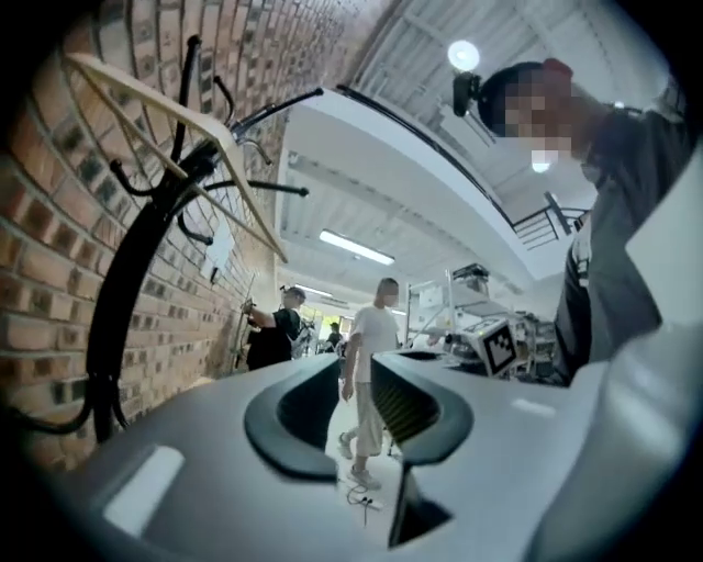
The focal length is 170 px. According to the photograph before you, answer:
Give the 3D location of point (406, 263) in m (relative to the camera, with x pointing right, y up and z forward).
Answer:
(1.081, 0.247, 3.383)

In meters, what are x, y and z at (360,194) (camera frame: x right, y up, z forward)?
(0.062, 0.935, 1.797)

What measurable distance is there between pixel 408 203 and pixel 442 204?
1.085 ft

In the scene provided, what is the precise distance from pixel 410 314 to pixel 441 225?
105.4cm

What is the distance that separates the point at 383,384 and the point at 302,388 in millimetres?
50

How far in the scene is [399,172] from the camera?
1.200 metres

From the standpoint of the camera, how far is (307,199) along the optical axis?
212.2cm

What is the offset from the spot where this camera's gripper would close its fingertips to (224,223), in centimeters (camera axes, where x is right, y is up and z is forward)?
(-69.4, 32.8, 60.6)

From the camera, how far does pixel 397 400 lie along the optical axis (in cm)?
7.9

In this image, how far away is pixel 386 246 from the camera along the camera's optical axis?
9.629ft

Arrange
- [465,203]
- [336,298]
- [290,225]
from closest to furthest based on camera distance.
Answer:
[465,203]
[290,225]
[336,298]

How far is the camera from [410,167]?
1.133m

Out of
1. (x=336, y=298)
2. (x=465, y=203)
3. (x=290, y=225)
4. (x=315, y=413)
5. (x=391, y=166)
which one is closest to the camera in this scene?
(x=315, y=413)

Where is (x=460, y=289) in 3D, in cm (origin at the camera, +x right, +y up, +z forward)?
(106.6, -13.8, 151.1)

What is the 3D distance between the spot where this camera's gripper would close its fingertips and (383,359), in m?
0.017

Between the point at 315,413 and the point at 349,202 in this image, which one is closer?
the point at 315,413

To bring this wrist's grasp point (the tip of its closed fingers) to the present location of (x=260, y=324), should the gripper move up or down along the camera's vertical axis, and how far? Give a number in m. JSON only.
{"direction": "down", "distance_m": 0.381}

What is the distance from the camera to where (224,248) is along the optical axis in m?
0.816

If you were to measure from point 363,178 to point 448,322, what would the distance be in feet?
4.931

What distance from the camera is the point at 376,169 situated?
3.958 ft

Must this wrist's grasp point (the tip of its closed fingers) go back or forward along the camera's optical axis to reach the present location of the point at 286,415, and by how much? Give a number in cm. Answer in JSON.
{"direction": "back", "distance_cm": 5.1}

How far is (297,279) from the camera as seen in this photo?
467.0cm

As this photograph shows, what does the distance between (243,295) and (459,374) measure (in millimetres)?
1921

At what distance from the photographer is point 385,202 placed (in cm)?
193.0

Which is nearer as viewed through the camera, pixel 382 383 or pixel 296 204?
pixel 382 383

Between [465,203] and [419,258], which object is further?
[419,258]

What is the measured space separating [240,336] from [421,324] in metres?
2.173
